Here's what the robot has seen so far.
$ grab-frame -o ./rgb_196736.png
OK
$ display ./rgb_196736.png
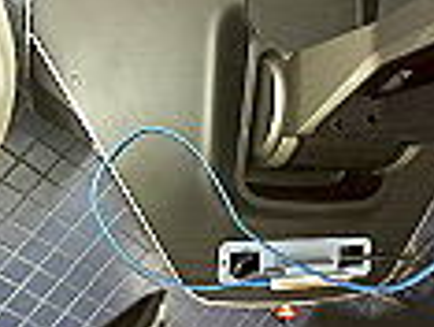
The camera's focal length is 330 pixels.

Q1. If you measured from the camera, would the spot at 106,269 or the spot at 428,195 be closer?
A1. The spot at 428,195

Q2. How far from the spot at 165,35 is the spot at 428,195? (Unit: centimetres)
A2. 41.5 centimeters

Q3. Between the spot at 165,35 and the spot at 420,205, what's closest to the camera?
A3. The spot at 165,35

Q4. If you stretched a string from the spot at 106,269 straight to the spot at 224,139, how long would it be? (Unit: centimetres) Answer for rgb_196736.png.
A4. 45.9 centimeters

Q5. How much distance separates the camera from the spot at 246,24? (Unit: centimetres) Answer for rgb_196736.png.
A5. 36.9 centimeters

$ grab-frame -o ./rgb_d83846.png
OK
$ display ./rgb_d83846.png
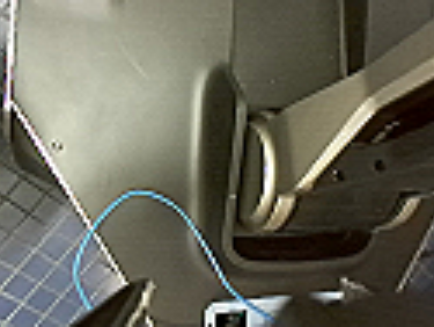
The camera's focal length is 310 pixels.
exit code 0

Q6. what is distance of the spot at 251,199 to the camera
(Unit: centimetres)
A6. 31.2 centimeters

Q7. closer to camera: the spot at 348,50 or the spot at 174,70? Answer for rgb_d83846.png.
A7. The spot at 174,70

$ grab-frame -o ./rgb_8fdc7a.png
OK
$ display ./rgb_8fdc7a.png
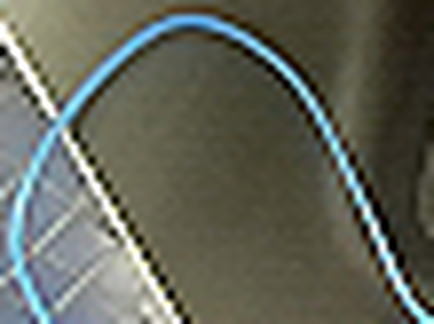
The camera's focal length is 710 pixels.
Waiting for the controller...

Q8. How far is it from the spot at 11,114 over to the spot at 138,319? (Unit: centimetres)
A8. 21.6 centimeters

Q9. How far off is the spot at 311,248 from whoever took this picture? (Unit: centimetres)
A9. 29.5 centimeters

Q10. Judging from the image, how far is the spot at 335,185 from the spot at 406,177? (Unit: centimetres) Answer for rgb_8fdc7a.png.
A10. 2.9 centimeters

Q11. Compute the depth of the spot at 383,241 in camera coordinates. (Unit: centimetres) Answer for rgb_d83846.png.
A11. 43.5 centimeters

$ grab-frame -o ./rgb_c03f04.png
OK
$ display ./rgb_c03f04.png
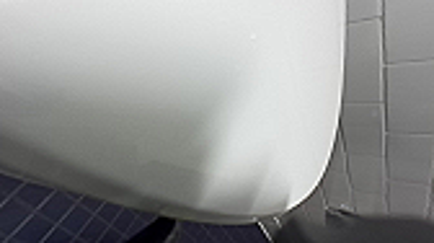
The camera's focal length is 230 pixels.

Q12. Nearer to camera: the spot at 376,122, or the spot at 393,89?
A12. The spot at 393,89

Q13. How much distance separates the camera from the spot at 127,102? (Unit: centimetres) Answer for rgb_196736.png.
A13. 35.5 centimeters

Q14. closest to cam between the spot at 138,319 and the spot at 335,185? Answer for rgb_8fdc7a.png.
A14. The spot at 335,185

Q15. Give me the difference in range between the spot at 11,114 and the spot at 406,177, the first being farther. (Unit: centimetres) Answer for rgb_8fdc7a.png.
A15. 29.7 centimeters

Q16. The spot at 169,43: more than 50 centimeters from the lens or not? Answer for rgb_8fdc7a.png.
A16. No

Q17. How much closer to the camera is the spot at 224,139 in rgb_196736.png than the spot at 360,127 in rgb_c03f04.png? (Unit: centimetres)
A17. 10.9 centimeters

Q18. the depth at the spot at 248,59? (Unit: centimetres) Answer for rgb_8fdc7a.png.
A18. 27.2 centimeters

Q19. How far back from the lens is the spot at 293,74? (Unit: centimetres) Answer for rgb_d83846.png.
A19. 44.1 centimeters

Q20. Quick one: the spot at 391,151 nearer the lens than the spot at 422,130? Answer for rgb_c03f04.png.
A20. No

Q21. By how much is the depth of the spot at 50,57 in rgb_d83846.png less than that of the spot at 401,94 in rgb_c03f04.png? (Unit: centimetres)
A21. 9.8 centimeters

